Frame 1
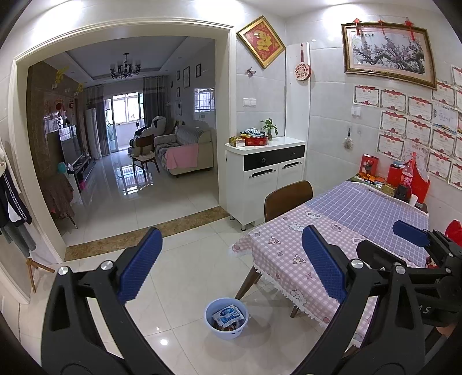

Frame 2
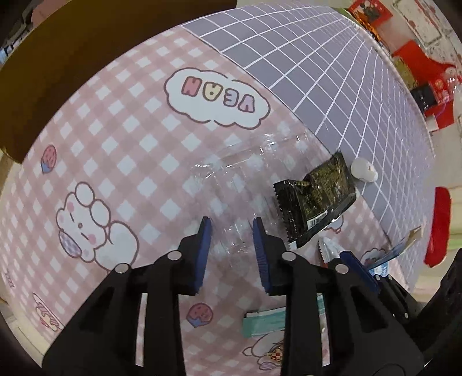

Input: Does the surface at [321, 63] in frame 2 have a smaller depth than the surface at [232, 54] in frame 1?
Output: Yes.
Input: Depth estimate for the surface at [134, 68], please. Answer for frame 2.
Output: 0.4 ft.
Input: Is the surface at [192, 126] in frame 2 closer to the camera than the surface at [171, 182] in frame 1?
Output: Yes.
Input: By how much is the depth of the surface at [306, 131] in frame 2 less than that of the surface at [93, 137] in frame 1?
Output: 13.3 ft.
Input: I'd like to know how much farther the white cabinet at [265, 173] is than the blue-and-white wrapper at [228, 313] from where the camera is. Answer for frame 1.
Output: 2.8 ft.
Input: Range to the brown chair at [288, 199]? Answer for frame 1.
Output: 3.2 ft.
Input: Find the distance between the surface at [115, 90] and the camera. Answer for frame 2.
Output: 0.4 ft.
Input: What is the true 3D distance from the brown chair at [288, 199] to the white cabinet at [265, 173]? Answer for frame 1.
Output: 2.4 ft.
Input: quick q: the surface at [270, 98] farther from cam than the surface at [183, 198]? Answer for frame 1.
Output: No.
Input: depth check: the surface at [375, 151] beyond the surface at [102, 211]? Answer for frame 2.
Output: Yes.
